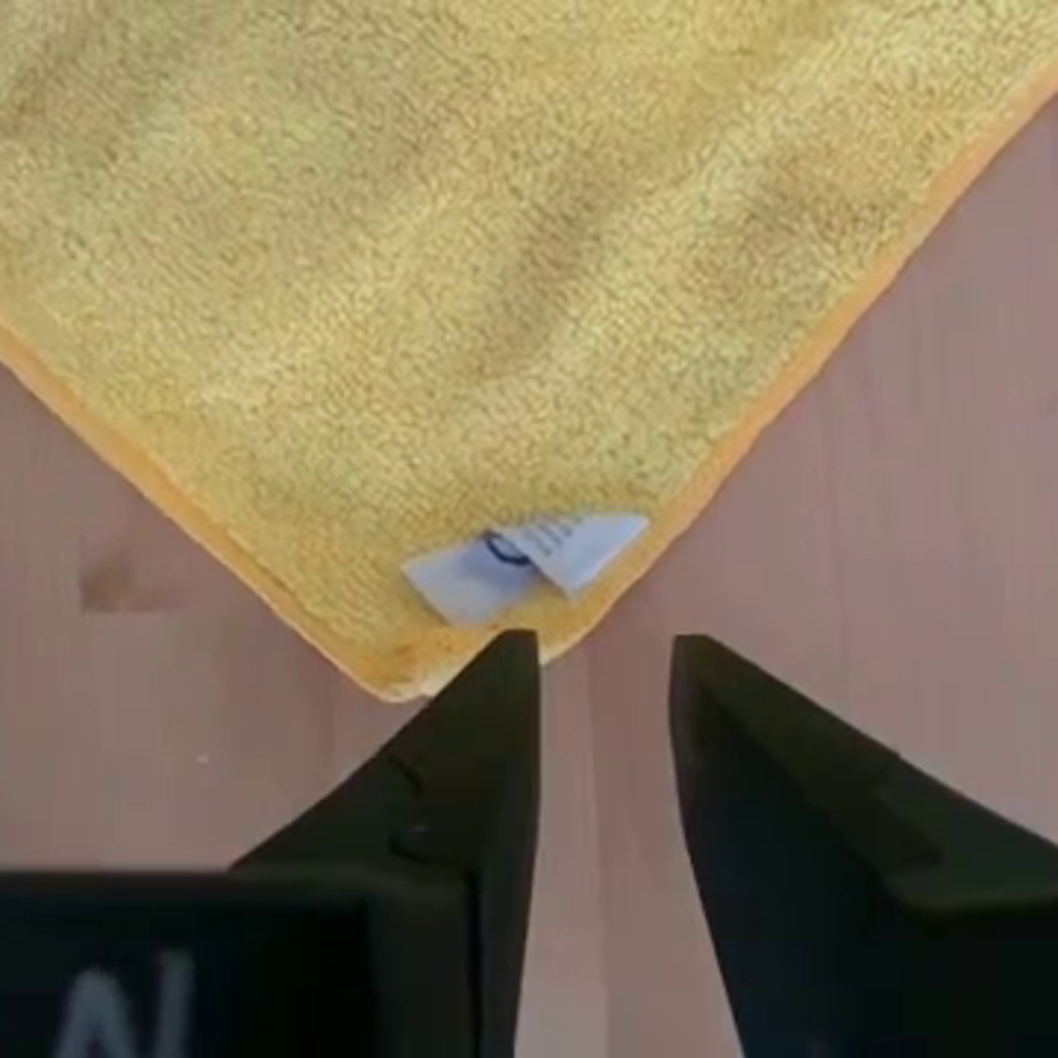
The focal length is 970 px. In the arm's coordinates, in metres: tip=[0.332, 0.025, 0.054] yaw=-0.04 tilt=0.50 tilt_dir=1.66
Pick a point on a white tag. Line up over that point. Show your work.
White tag: at (527, 559)
Where the gripper would land: (610, 681)
Offset right in the image ≈ -0.015 m
Offset up in the image ≈ 0.021 m
Image right, in the arm's axes = (cos(yaw), sin(yaw)) = (cos(-0.04), sin(-0.04)) = (0.999, -0.040)
Image up, in the arm's axes = (-sin(yaw), cos(yaw)) = (0.040, 0.999)
Move = offset right * image right + offset up * image up = -0.015 * (0.999, -0.040) + 0.021 * (0.040, 0.999) = (-0.014, 0.022) m
Goal = tip + move = (0.332, 0.025) + (-0.014, 0.022) = (0.318, 0.047) m
Distance to move = sqrt((-0.014)^2 + 0.022^2) = 0.026 m
Lined up before the move (within 0.02 m)? 0.026 >= 0.02, so no
